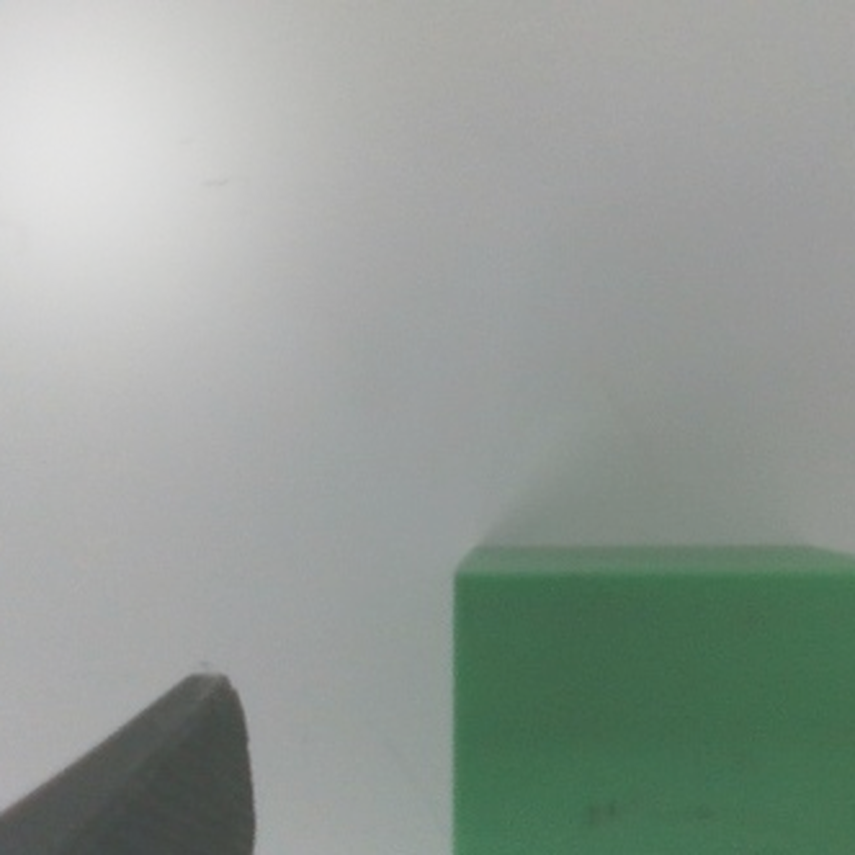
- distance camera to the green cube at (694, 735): 120 mm
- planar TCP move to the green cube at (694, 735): right by 9 mm, up by 3 mm
